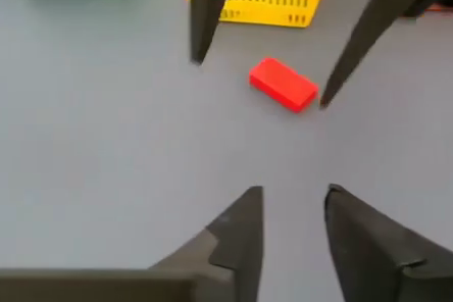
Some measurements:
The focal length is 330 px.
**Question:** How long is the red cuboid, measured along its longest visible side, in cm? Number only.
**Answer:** 6.4

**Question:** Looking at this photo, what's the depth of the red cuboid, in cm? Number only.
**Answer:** 30.5

